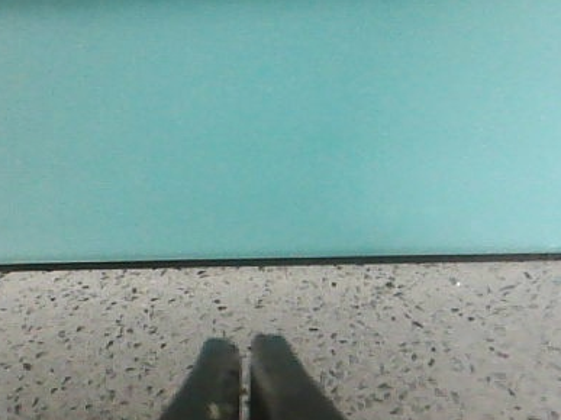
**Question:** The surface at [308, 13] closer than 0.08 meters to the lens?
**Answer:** nope

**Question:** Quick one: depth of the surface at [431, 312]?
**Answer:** 0.200 meters

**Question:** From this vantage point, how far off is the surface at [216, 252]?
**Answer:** 0.214 meters

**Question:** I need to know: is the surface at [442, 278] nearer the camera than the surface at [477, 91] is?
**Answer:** nope

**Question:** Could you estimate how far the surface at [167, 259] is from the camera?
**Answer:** 0.223 meters

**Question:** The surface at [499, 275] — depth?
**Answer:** 0.211 meters

